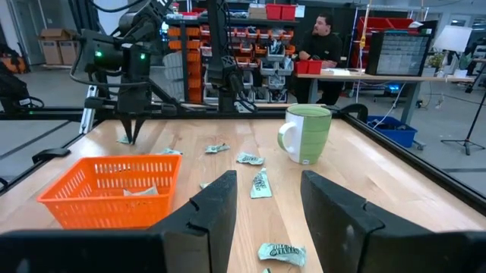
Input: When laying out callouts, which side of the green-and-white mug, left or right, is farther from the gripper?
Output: right
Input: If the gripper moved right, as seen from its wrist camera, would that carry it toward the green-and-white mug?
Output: yes
